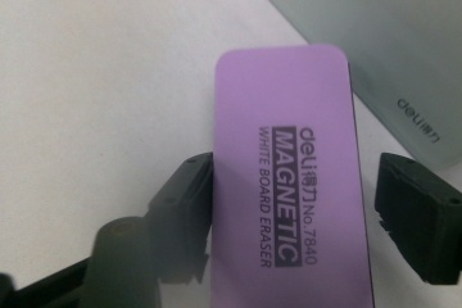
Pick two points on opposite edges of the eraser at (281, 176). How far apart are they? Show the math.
Actual span ~ 4.7 cm
Endpoints: (214, 176), (359, 176)
Span in the image = 359 - 214 = 145 px
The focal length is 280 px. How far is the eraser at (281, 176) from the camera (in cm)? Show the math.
Depth = focal length * actual span / span in the image = 280 * 4.7 / 145 = 9.1 cm
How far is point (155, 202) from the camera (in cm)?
6.8
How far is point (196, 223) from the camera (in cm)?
7.3
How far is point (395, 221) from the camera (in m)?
0.081
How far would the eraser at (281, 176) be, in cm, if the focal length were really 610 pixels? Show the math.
Depth = focal length * actual span / span in the image = 610 * 4.7 / 145 = 19.8 cm
